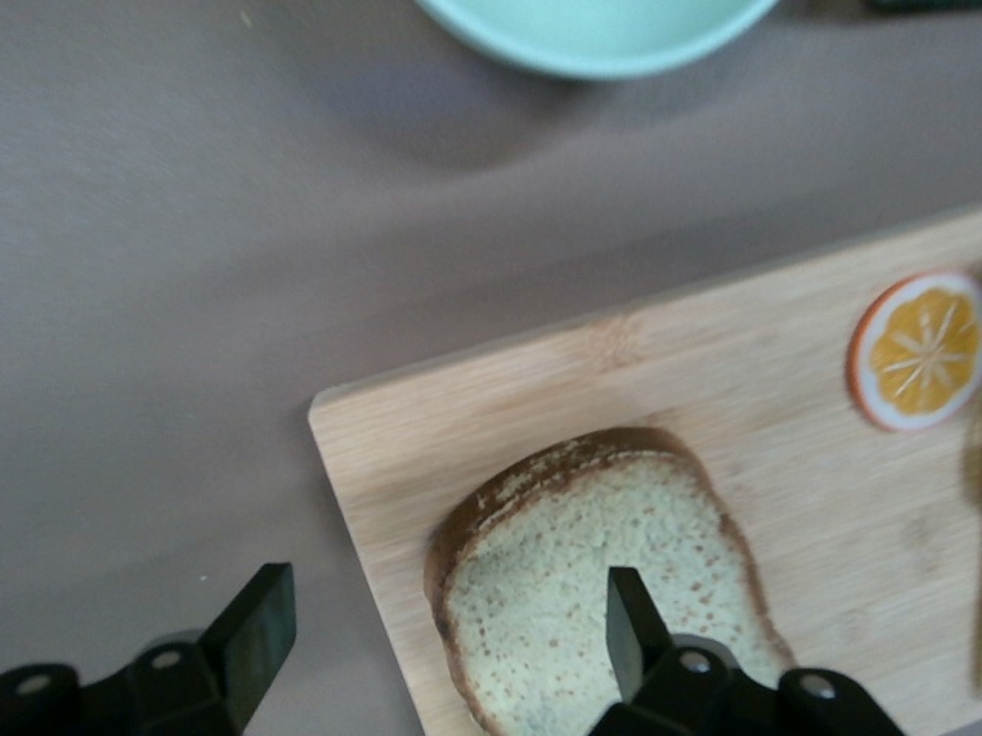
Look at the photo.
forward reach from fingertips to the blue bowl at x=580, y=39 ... 0.7 cm.
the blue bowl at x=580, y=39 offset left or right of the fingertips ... Right 3.3 cm.
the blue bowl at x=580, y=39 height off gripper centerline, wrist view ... Up 14.7 cm.
